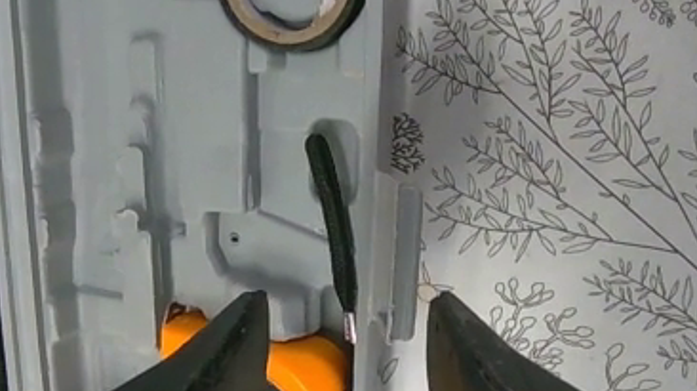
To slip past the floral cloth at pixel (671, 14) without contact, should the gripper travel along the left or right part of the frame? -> Left
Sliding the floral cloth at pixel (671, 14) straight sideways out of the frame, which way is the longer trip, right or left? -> Left
